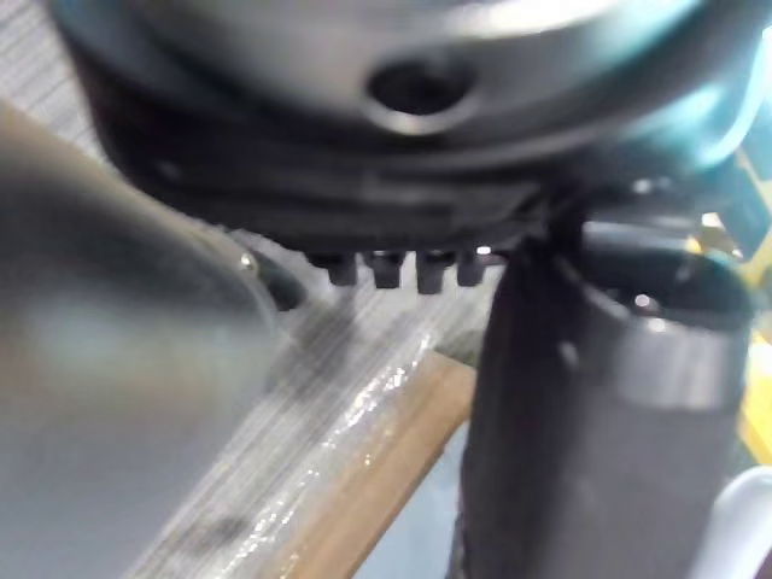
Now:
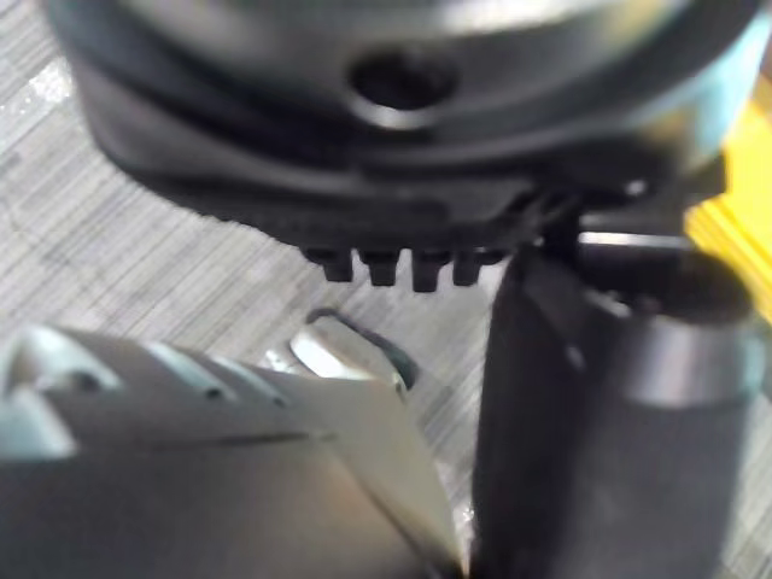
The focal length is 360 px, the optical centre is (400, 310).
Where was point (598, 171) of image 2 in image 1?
on the gripper
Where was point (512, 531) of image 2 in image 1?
on the gripper
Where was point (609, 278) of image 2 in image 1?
on the gripper
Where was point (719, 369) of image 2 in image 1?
moved
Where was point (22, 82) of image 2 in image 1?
out of view
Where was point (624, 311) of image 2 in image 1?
on the gripper
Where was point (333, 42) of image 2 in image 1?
moved
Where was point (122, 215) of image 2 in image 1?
out of view
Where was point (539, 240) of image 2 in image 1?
on the gripper
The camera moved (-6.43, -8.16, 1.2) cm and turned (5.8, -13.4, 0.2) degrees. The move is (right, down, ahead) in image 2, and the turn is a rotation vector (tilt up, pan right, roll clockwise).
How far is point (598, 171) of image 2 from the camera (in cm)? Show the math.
Same point in image 1: it moves with the camera, so can't triangulate
Estimated depth ≈ 4.8 cm
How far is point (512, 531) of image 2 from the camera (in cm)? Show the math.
Same point in image 1: it moves with the camera, so can't triangulate
Estimated depth ≈ 5.8 cm
